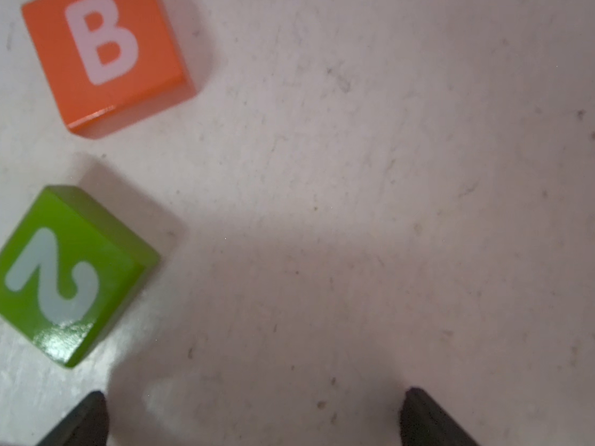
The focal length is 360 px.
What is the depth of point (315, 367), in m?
0.101
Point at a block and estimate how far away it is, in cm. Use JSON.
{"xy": [70, 267], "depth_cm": 8.6}
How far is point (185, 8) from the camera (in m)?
0.099
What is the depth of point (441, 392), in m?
0.101
